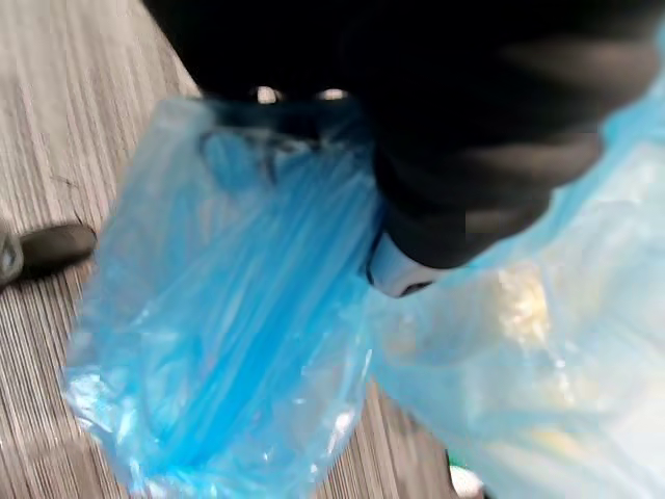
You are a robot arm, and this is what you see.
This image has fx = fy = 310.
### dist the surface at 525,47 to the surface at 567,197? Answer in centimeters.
roughly 15.0 cm

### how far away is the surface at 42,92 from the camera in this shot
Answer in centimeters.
roughly 48.2 cm

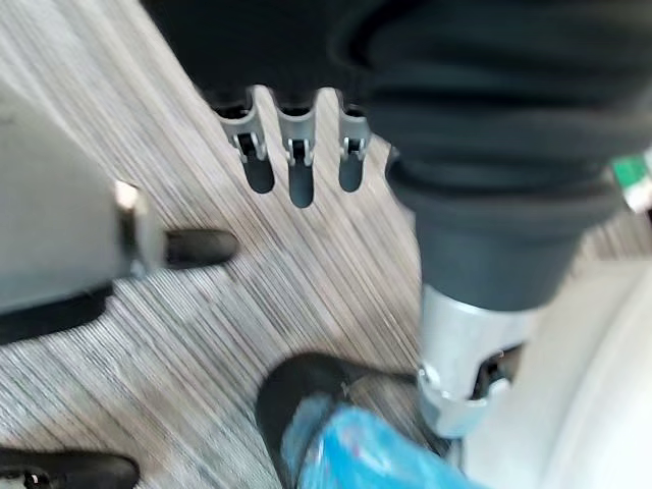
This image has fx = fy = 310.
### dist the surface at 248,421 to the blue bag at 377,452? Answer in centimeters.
roughly 31.7 cm

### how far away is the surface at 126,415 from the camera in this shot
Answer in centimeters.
roughly 43.0 cm

